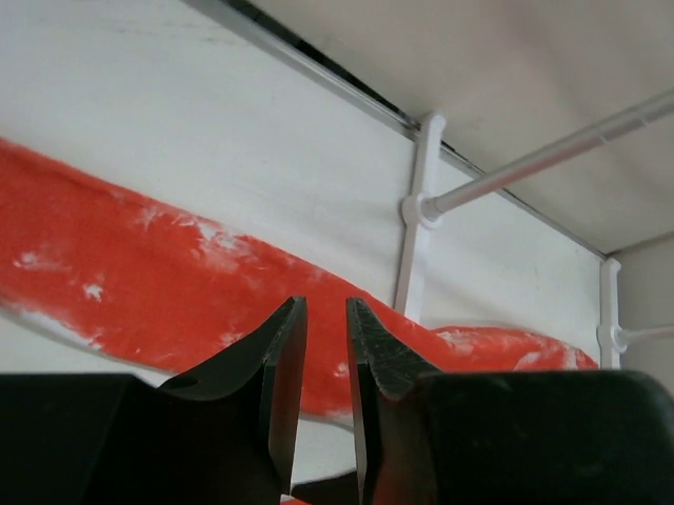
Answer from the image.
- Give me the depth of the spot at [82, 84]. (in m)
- 0.391 m
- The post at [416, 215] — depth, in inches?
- 22.4 in
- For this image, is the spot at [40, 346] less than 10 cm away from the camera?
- No
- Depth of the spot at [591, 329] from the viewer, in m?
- 0.797 m
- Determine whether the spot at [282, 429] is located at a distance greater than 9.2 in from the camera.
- No
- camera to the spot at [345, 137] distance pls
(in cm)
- 57.0 cm
